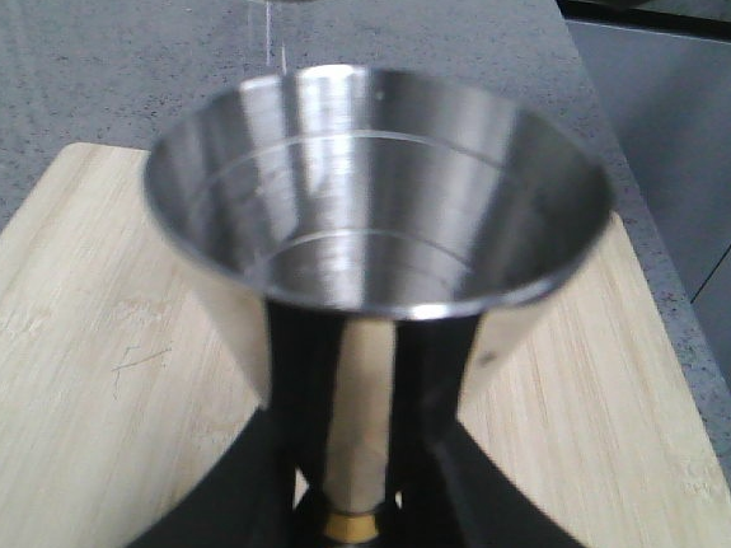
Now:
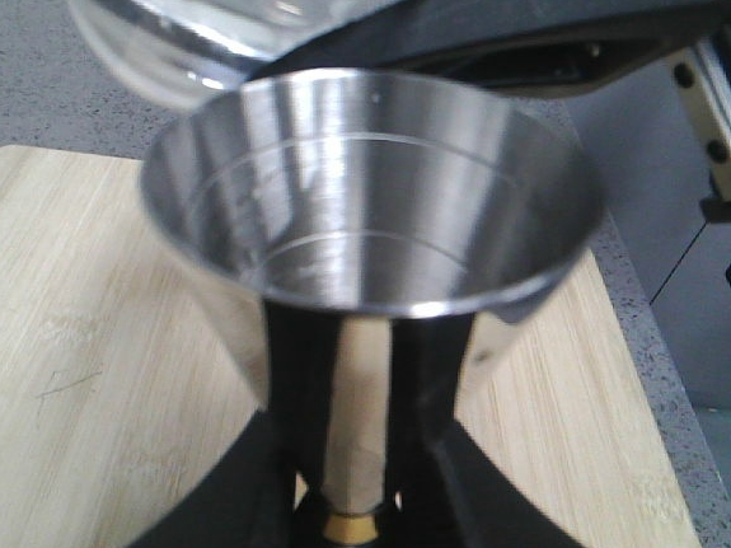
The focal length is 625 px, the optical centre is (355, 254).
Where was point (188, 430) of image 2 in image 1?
[252, 403]
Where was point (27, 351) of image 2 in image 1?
[103, 329]
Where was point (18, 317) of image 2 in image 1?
[93, 298]
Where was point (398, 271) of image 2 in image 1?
moved
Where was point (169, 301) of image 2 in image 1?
hidden
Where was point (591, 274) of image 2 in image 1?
[631, 266]
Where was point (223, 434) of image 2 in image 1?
hidden
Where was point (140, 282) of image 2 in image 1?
hidden
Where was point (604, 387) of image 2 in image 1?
[646, 373]
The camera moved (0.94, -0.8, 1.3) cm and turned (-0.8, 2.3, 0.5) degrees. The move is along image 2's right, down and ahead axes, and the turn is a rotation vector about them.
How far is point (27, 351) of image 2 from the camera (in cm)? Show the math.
Same point in image 1: (103, 329)
Lens distortion: small
Corrected for the turn = (103, 329) rotated by (0.8, -2.3, -0.5) degrees = (74, 324)
Disparity in x = 74 − 27 = 47 px
Pixels from centre = 74 − 355 = -281 px
Depth = (focal length × move right − pixels from centre × move ahead) ÷ disparity = (625 × 0.94 − (-281) × 1.3) ÷ 47 = (587.5 − (-365.3)) ÷ 47 = 952.8 ÷ 47 = 20.3 cm
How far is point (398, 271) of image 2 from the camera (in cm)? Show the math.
Same point in image 1: it moved, so can't triangulate
Depth ≈ 11.5 cm
